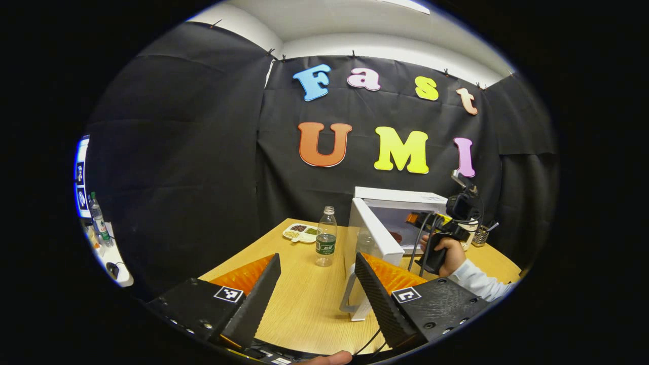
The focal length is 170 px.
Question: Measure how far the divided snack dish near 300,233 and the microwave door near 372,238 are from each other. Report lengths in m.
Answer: 0.460 meters

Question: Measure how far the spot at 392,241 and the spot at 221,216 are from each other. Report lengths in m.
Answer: 0.780 meters

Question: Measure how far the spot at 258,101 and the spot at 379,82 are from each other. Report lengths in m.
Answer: 0.764 meters

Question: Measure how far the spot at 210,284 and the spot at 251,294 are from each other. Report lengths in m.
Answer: 0.028 meters

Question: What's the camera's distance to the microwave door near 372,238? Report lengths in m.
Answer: 0.225 meters

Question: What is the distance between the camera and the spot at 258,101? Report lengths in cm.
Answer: 77.0 centimeters

